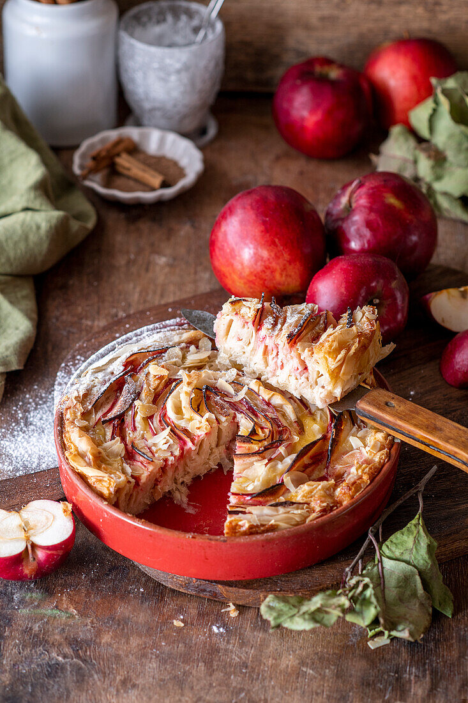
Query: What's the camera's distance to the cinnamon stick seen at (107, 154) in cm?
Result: 97.2
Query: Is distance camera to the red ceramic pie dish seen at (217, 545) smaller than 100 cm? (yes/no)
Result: Yes.
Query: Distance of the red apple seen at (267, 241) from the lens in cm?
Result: 77.7
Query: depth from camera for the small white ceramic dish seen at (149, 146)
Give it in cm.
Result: 100.4
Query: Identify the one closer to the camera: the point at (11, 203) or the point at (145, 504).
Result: point at (145, 504)
